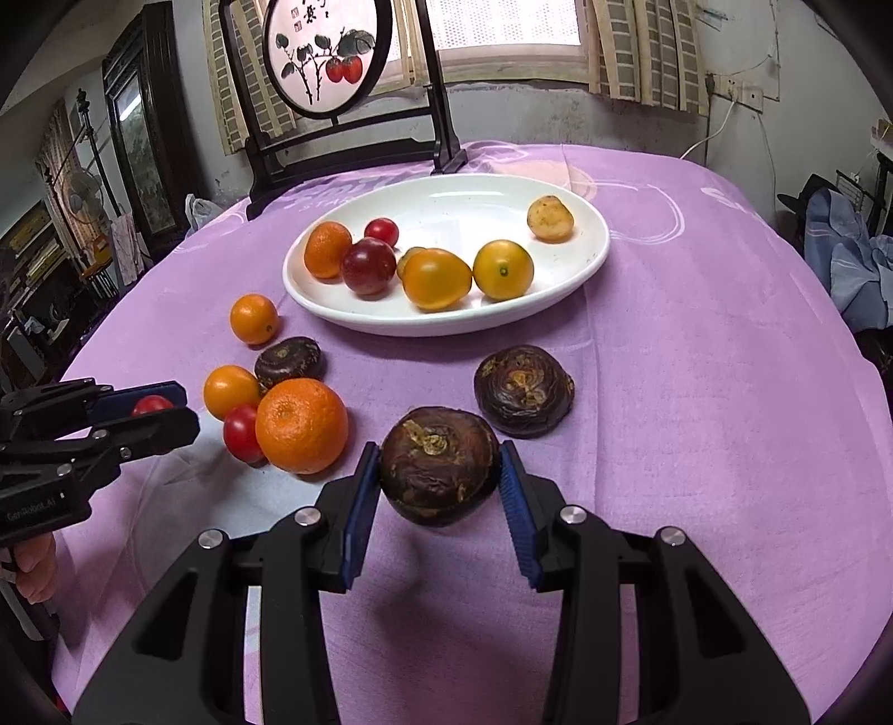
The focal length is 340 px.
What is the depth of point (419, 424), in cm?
11.3
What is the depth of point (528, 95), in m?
0.75
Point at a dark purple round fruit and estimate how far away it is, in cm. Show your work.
Position in the image: (441, 454)
Edges: (380, 466), (499, 466)
Apparent size = 499 - 380 = 119 px
Actual size ~ 3.9 cm
Distance = focal length * actual size / apparent size = 340 * 3.9 / 119 = 11.1 cm
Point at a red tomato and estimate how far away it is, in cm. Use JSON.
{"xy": [240, 439], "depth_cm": 14.9}
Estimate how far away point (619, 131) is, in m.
0.74
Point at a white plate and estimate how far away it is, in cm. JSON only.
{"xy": [457, 212], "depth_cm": 31.8}
